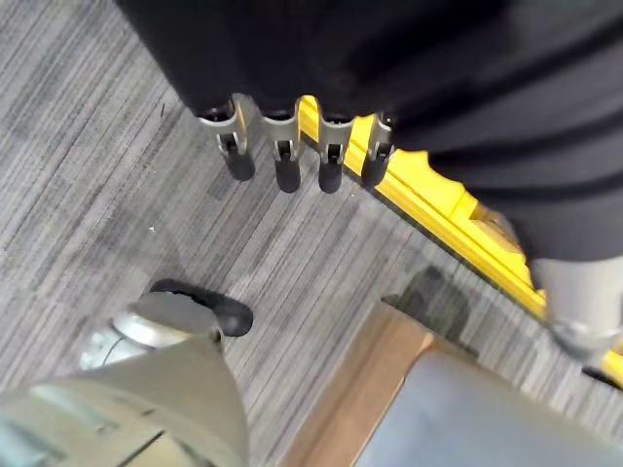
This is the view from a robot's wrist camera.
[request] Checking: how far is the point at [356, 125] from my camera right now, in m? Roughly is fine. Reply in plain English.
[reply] The distance from the camera to the point at [356, 125] is 0.38 m.
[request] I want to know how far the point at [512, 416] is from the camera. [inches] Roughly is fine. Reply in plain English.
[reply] In this image, the depth of the point at [512, 416] is roughly 15 in.
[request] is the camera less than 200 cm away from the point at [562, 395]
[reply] yep
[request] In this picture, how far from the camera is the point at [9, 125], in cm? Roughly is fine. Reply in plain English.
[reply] In this image, the depth of the point at [9, 125] is roughly 45 cm.
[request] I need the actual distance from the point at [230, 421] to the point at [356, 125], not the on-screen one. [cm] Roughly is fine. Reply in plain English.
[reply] Between the point at [230, 421] and the point at [356, 125], the distance is 34 cm.
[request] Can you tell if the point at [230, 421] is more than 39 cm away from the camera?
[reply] nope
